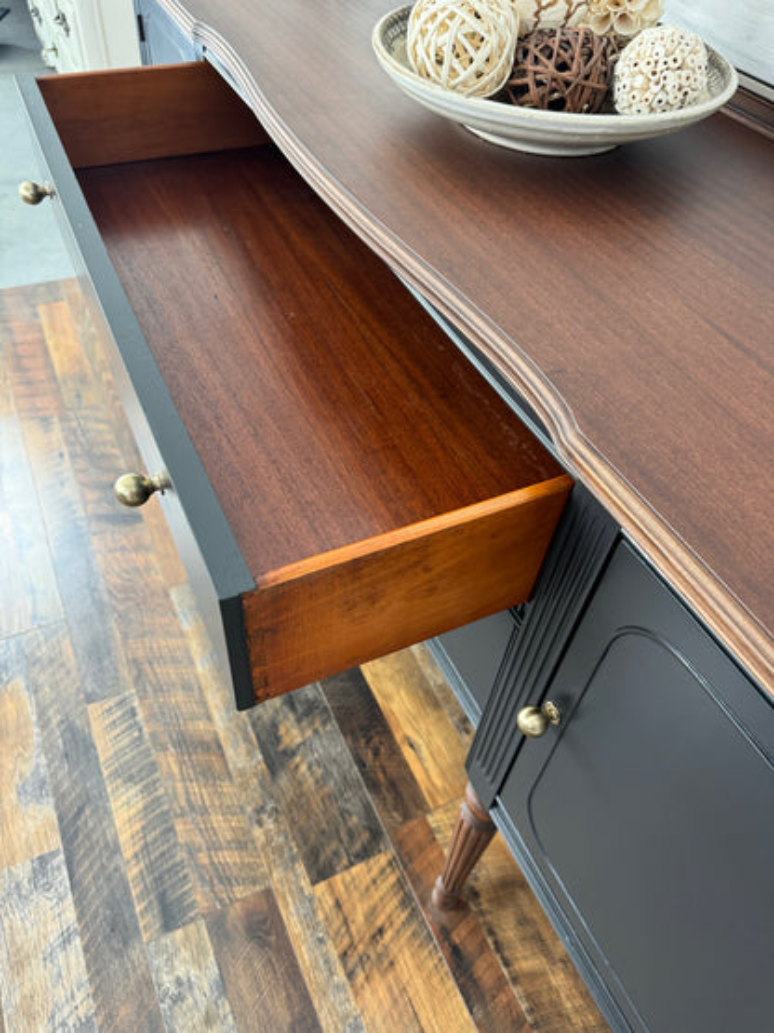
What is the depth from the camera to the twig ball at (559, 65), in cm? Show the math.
Edges: (511, 70), (613, 70)
Physical span across the line of sight ~ 5.1 cm
Apparent span = 613 - 511 = 102 px
Focal length ~ 800 px
Distance from the camera = focal length * physical span / apparent span = 800 * 5.1 / 102 = 40.0 cm
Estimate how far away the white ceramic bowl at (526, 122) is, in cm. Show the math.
Edges: (371, 46), (731, 99)
Physical span across the line of sight ~ 18.0 cm
Apparent span = sqrt((731 - 371)**2 + (99 - 46)**2) = 364 px
Distance from the camera = focal length * physical span / apparent span = 800 * 18.0 / 364 = 39.6 cm
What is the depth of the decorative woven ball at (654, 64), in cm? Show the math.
Edges: (613, 72), (708, 72)
Physical span across the line of sight ~ 4.7 cm
Apparent span = 708 - 613 = 95 px
Distance from the camera = focal length * physical span / apparent span = 800 * 4.7 / 95 = 39.6 cm
